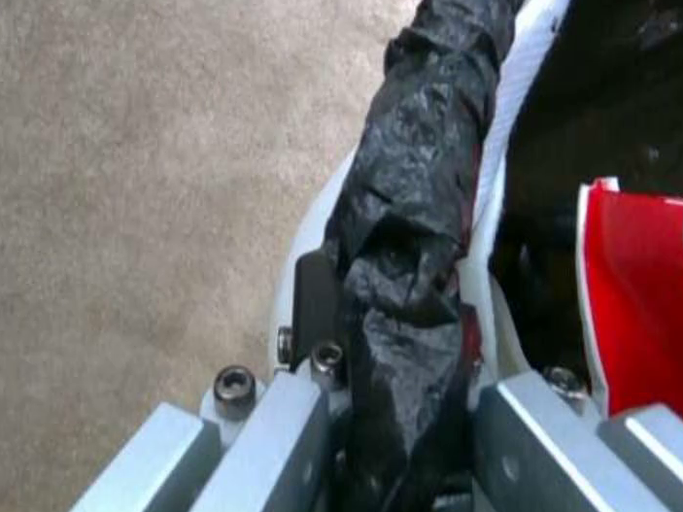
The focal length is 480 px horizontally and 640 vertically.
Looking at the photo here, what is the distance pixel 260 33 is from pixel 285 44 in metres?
0.03

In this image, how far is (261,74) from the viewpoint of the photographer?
0.58 metres

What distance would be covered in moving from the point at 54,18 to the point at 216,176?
217mm

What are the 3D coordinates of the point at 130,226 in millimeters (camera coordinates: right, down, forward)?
(-209, -22, 458)

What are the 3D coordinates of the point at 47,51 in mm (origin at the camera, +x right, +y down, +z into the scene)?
(-311, -162, 479)

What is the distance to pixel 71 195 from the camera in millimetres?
444

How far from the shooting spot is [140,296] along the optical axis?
0.44 metres

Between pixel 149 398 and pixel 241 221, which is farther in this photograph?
pixel 241 221

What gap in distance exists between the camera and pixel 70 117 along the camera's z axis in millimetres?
467

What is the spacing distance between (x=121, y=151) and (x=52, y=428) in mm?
213

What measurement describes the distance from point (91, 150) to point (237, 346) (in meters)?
0.21

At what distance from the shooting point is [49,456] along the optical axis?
0.37 meters

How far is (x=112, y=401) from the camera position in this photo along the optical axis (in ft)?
1.33

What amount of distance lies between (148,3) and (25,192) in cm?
22.9

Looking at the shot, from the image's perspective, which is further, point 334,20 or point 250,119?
point 334,20

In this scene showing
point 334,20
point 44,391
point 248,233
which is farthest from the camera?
point 334,20

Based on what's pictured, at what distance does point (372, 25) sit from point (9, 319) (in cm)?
53.5

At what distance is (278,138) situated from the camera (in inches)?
22.19

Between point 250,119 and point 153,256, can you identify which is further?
point 250,119

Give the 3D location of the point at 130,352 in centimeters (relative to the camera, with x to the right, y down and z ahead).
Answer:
(-19.3, 6.6, 42.3)

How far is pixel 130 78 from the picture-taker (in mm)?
509

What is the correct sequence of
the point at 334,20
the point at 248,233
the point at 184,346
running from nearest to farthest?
1. the point at 184,346
2. the point at 248,233
3. the point at 334,20

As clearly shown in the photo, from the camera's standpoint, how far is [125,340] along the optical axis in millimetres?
424
